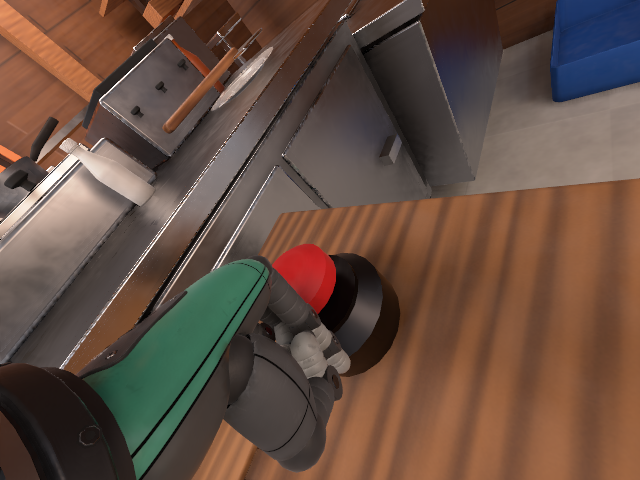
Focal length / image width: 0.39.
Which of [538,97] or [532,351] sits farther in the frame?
[538,97]

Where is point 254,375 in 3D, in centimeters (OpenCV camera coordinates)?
(-2.1, 4.4, 8.7)

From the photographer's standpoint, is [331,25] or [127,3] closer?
[331,25]

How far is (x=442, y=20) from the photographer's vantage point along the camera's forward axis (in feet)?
2.89

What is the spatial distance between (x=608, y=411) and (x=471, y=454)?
7.4 cm

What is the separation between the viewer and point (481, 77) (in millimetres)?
1218

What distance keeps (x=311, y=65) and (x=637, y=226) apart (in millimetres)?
738

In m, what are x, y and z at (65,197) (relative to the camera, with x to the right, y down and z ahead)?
(-0.595, -0.099, 0.628)

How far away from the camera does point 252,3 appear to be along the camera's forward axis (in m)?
2.07

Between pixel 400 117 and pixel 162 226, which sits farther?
pixel 400 117

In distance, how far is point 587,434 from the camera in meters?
0.14

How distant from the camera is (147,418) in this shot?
0.199 feet

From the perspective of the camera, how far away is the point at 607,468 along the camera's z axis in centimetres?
13.0

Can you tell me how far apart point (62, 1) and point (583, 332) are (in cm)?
357.9

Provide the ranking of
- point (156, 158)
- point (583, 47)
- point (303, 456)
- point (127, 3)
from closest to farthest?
point (303, 456)
point (156, 158)
point (583, 47)
point (127, 3)

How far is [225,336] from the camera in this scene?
8.8cm

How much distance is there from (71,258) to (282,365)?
791 millimetres

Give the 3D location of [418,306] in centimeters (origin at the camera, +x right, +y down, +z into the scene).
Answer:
(8.4, 5.7, 23.0)

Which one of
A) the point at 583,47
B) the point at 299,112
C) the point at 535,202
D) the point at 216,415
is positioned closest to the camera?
the point at 216,415

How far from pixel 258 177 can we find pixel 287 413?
0.54 metres

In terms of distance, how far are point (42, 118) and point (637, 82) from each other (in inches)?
141.36

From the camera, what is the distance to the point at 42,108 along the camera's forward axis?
2083mm

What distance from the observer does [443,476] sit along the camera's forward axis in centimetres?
16.3
